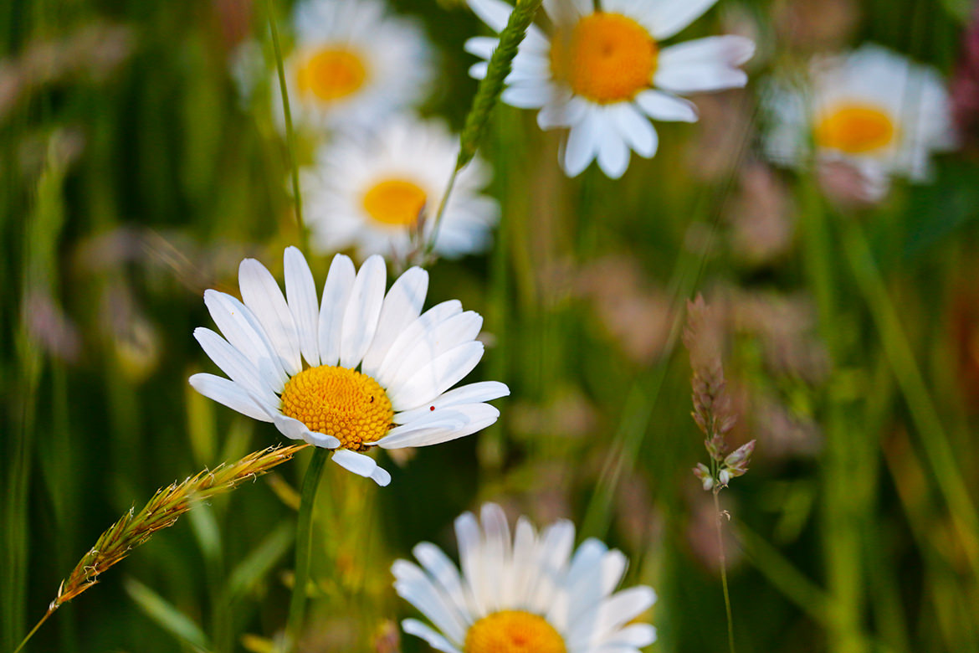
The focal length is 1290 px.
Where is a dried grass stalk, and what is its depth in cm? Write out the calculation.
Position in the image: (163, 515)
Edges: (48, 609), (306, 444)
Size in the image = sqrt((306 - 48)**2 + (609 - 444)**2) = 306 px
True size ~ 3.8 cm
Distance = focal length * true size / size in the image = 1290 * 3.8 / 306 = 16.0 cm
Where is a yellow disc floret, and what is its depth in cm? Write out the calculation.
Position in the image: (339, 404)
Edges: (285, 387), (390, 422)
Size in the image = sqrt((390 - 285)**2 + (422 - 387)**2) = 111 px
True size ~ 1.6 cm
Distance = focal length * true size / size in the image = 1290 * 1.6 / 111 = 18.6 cm
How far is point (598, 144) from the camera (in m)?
0.220
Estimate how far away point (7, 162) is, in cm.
26.1
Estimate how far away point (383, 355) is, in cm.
19.7
